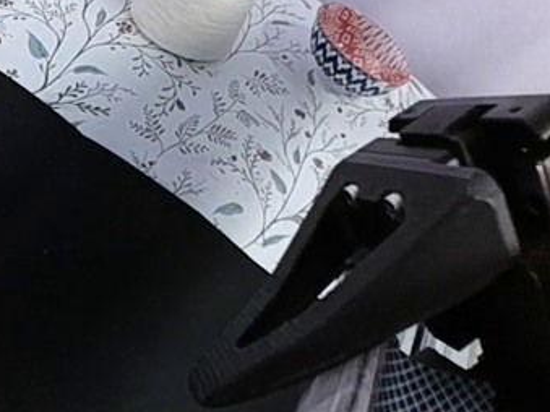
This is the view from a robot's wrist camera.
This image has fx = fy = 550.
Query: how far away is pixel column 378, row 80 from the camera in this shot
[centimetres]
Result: around 51.4 cm
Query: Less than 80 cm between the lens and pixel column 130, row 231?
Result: yes
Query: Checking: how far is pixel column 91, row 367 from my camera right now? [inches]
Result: around 10.8 in
